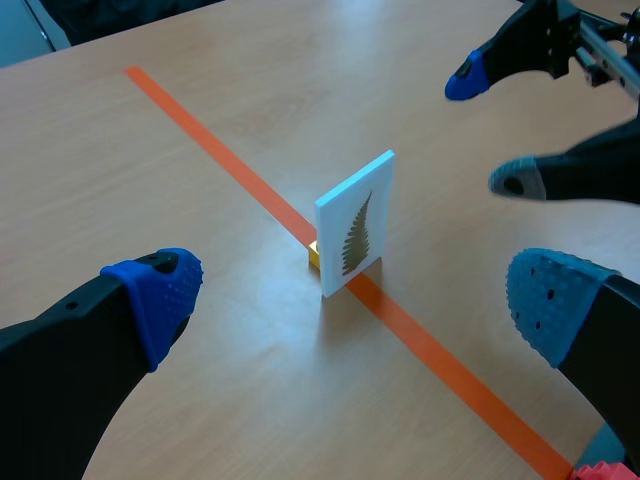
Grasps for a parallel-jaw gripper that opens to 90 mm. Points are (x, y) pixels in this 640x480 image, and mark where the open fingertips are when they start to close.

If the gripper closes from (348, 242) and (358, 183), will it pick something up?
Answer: No

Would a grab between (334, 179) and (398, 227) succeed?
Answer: Yes

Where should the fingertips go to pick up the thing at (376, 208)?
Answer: [[320, 191], [391, 232]]

